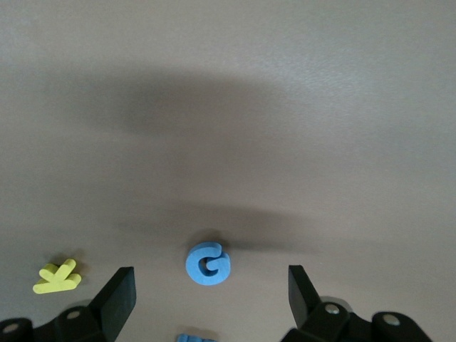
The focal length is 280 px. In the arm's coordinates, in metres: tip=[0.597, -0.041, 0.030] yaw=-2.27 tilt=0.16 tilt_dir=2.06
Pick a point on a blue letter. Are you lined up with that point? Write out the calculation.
Blue letter: at (207, 263)
Spot straight below the gripper: (216, 245)
Offset right in the image: about -0.006 m
Offset up in the image: about -0.013 m
Image right, in the arm's axes = (cos(yaw), sin(yaw)) = (cos(-2.27), sin(-2.27)) = (-0.644, -0.765)
Image up, in the arm's axes = (-sin(yaw), cos(yaw)) = (0.765, -0.644)
Move = offset right * image right + offset up * image up = -0.006 * (-0.644, -0.765) + (-0.013) * (0.765, -0.644) = (-0.006, 0.013) m
Target = tip + move = (0.597, -0.041) + (-0.006, 0.013) = (0.591, -0.028) m
Length of the move = sqrt((-0.006)^2 + 0.013^2) = 0.014 m
Lined up (within 0.02 m)? 0.014 < 0.02, so yes
